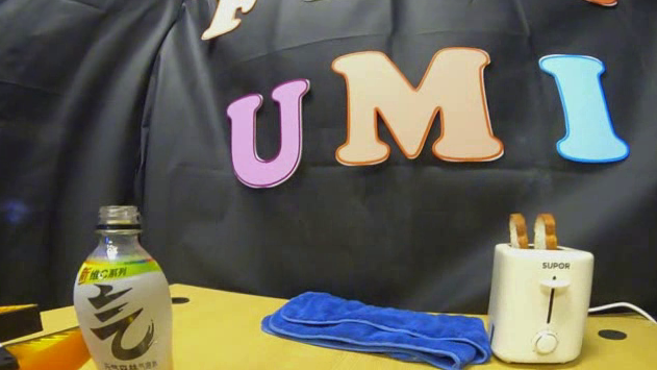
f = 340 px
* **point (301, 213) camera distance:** 82.5 cm
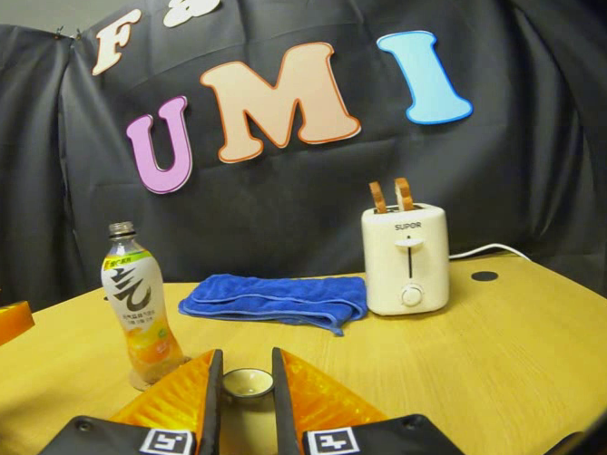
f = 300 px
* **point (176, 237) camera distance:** 82.8 cm
